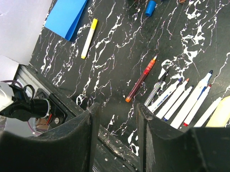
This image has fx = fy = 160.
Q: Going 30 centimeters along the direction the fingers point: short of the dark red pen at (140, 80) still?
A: no
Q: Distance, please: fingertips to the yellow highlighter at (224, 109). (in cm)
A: 19.8 centimeters
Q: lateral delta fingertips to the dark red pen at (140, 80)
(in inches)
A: right 1.6 inches
